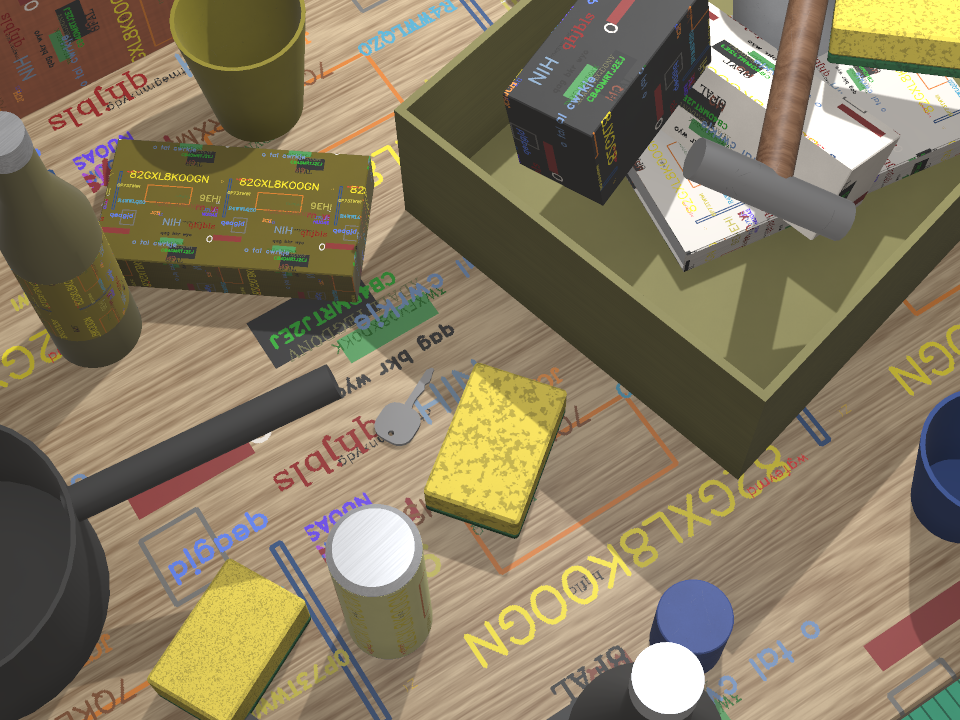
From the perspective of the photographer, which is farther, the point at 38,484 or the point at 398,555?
the point at 38,484

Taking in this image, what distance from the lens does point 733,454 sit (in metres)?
0.97

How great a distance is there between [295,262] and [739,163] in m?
0.30

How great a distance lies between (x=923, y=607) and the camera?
95.8cm

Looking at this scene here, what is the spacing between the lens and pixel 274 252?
1035mm

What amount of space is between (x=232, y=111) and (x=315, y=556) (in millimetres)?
320

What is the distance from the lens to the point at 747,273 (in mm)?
1061

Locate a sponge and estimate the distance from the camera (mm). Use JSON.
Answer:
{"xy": [495, 450], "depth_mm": 977}

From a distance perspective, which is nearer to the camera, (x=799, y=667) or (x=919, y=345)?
(x=799, y=667)

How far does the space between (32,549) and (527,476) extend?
0.32m

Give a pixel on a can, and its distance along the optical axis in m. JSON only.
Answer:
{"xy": [380, 580], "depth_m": 0.832}

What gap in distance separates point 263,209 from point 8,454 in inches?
9.25

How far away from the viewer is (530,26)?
1044 mm

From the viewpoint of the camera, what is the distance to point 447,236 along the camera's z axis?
42.06 inches

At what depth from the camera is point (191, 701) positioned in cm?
90.4

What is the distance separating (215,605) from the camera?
0.93 metres

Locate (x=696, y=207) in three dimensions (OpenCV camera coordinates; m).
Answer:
(0.148, -0.104, 1.057)

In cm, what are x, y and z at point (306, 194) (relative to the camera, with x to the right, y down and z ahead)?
(-11.8, -11.3, 105.4)

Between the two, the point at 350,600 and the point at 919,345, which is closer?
the point at 350,600
